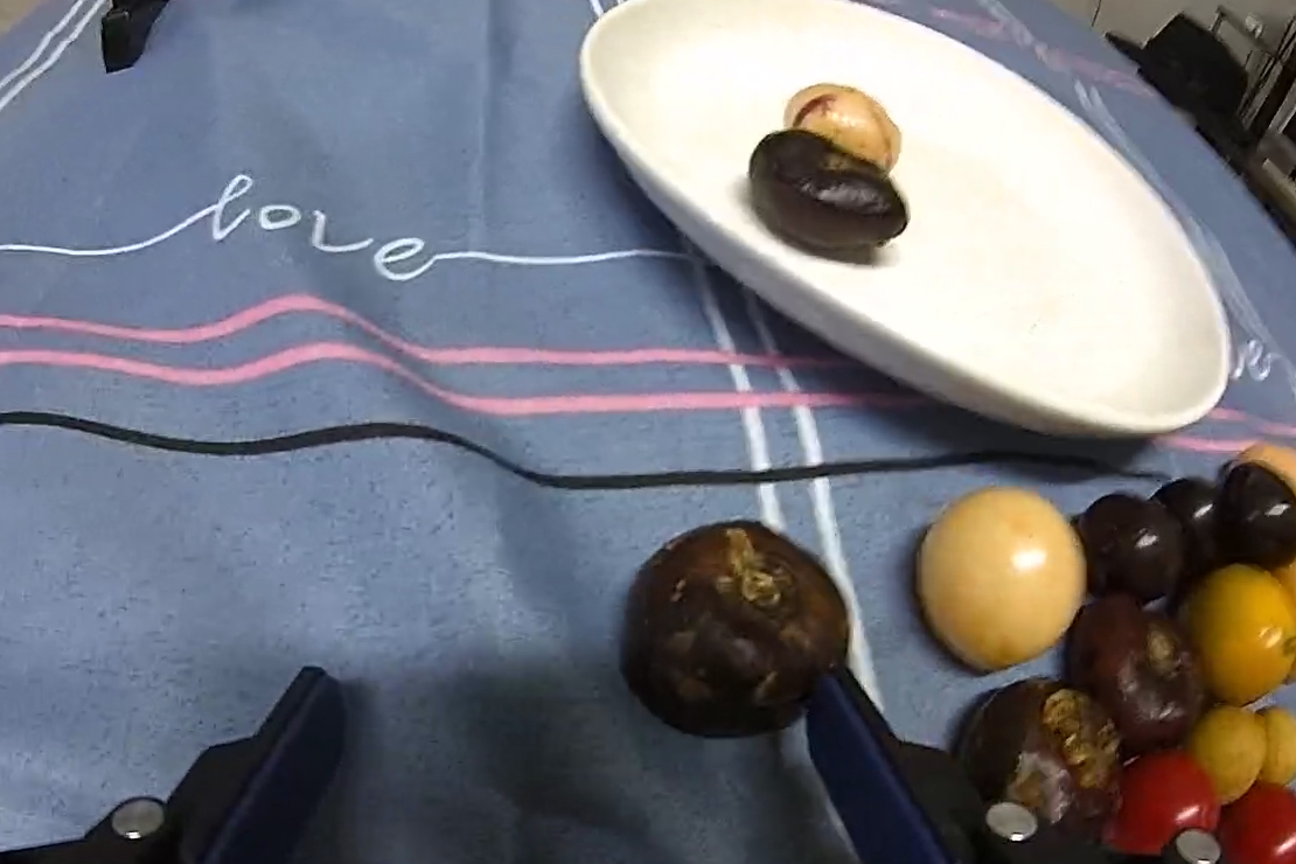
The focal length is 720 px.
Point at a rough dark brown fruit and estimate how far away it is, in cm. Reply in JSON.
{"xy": [731, 629], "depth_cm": 11.7}
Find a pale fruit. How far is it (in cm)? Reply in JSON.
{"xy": [844, 122], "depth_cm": 20.0}
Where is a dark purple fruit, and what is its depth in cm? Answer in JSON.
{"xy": [829, 192], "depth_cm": 17.9}
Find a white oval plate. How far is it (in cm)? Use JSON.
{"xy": [982, 378], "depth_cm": 13.7}
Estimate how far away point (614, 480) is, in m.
0.155
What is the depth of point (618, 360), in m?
0.173
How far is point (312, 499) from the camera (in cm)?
14.0
